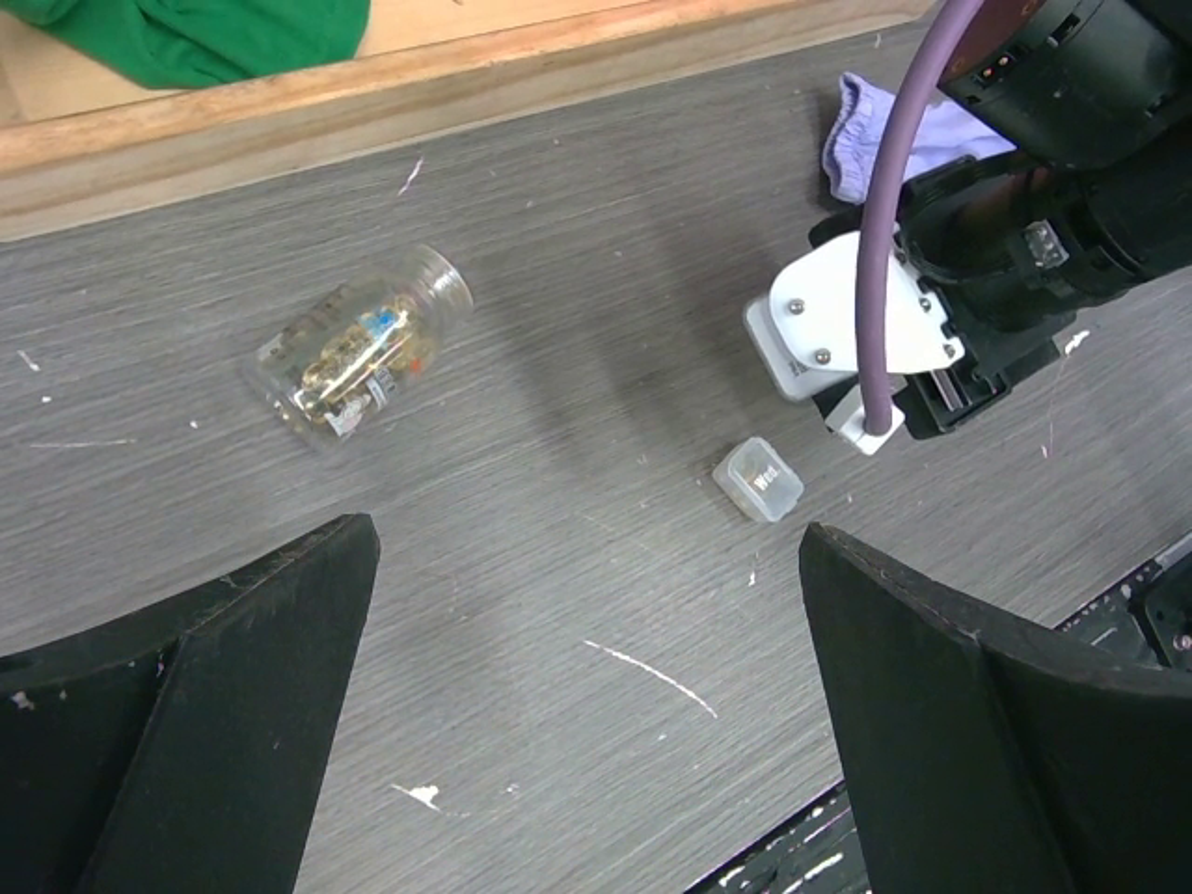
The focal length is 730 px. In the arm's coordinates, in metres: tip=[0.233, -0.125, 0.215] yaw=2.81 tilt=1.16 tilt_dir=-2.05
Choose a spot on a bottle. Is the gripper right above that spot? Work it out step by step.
Bottle: pixel (349, 354)
Spot straight below the gripper: (454, 591)
Offset right in the image ≈ -0.054 m
Offset up in the image ≈ 0.088 m
Image right, in the arm's axes = (cos(yaw), sin(yaw)) = (cos(2.81), sin(2.81)) = (-0.946, 0.326)
Image up, in the arm's axes = (-sin(yaw), cos(yaw)) = (-0.326, -0.946)
Move = offset right × image right + offset up × image up = -0.054 × (-0.946, 0.326) + 0.088 × (-0.326, -0.946) = (0.022, -0.101) m
New position = tip + move = (0.233, -0.125) + (0.022, -0.101) = (0.255, -0.226) m
Length of the move = √(0.022² + (-0.101)²) = 0.103 m
Lined up (within 0.02 m)? 0.103 ≥ 0.02, so no
